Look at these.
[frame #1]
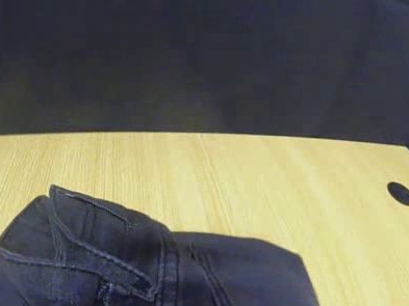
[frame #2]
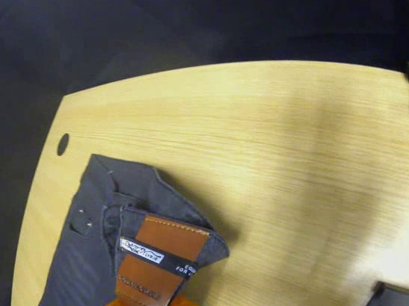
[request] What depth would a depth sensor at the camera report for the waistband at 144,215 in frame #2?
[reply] 141 millimeters.
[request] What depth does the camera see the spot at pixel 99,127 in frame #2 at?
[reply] 369 millimeters.
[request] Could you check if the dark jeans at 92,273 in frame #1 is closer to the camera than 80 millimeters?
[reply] No.
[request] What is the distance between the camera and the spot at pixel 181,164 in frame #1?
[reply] 431 millimeters.
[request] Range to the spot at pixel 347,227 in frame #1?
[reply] 374 millimeters.
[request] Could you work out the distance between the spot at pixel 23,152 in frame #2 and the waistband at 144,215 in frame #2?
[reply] 523 millimeters.
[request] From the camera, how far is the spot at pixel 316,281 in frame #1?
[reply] 301 millimeters.
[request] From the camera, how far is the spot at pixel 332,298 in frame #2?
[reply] 117 millimeters.
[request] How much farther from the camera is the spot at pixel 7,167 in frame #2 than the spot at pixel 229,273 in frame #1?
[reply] 211 millimeters.
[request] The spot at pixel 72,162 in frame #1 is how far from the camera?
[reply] 403 millimeters.
